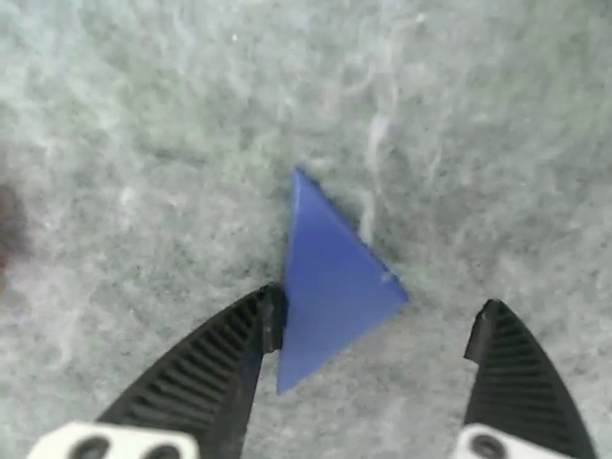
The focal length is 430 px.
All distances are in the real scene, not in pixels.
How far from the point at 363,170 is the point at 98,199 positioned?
0.227 ft

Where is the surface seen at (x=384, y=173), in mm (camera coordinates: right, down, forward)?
(22, -13, 113)

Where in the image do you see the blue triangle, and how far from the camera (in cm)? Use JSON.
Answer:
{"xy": [330, 278], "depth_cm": 11.6}

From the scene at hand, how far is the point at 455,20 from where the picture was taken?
0.10m

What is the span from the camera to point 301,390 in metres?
0.14

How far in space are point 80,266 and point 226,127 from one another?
56mm

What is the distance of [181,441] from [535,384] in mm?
69

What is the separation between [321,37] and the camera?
10.1 cm

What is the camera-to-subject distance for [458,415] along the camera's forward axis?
0.472 feet

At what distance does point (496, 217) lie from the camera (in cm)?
11.9

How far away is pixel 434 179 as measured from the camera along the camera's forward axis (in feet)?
0.37

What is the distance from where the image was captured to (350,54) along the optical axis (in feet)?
0.34

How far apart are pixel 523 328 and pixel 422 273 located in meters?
0.03

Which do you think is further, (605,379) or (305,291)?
(605,379)

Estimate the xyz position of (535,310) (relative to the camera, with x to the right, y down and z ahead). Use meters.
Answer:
(0.070, 0.026, 0.131)

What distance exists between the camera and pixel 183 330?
0.416 ft

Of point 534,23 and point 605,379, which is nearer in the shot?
point 534,23

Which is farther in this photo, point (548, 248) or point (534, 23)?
point (548, 248)
